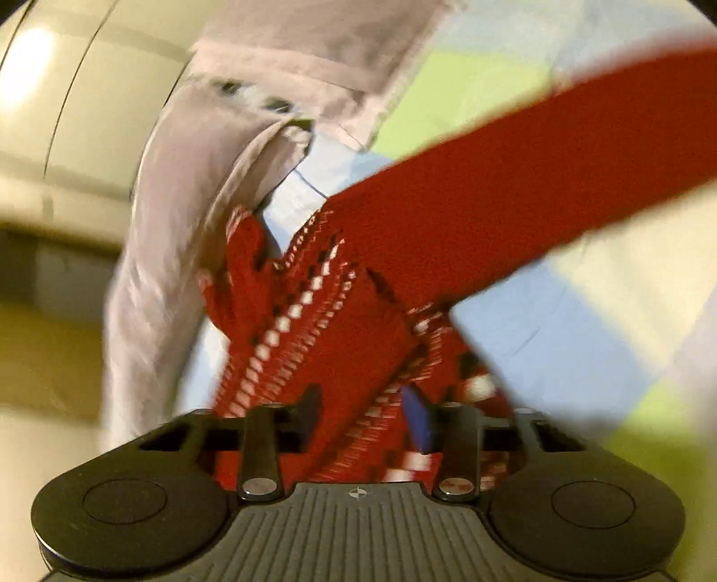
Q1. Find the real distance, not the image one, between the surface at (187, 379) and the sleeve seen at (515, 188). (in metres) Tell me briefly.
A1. About 0.635 m apart.

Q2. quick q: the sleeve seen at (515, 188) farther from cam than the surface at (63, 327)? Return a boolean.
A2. False

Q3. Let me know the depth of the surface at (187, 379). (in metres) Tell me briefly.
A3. Approximately 0.602 m.

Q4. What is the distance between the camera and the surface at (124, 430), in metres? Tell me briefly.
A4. It's roughly 0.739 m from the lens.

